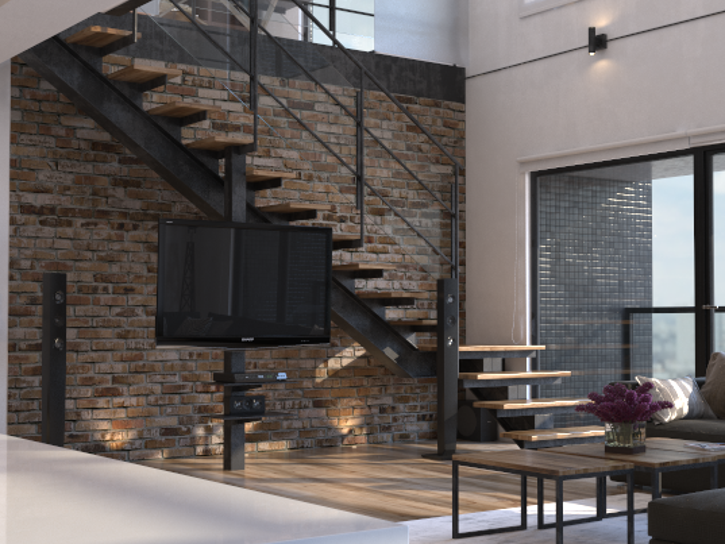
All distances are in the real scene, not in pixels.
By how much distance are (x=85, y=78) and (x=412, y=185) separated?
7.29 ft

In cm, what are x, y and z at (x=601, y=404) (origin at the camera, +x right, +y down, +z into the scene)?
(100, 55, 497)

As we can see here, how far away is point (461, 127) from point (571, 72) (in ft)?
3.97

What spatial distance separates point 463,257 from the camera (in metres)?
9.52

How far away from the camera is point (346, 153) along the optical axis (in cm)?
772

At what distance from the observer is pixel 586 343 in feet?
27.9

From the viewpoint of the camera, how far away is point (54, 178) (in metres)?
7.60

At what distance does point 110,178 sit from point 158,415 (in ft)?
5.20

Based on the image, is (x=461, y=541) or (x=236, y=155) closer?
(x=461, y=541)

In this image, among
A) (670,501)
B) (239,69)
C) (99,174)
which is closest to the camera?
(670,501)

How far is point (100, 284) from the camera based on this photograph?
775 cm

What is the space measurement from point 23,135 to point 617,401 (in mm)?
4284

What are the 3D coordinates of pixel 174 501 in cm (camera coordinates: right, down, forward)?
(-21, 26, 137)

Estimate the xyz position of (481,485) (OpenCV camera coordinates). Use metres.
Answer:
(0.66, 1.19, 6.66)

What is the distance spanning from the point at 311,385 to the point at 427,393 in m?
1.08

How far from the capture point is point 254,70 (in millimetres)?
7300

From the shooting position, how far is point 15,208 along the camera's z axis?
7.45m

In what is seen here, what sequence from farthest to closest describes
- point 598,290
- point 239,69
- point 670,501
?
1. point 598,290
2. point 239,69
3. point 670,501

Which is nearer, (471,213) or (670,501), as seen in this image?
(670,501)

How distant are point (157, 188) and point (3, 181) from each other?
1.03 metres

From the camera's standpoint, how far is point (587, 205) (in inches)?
336

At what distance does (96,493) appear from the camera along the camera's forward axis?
143 cm

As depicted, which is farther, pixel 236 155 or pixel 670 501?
pixel 236 155
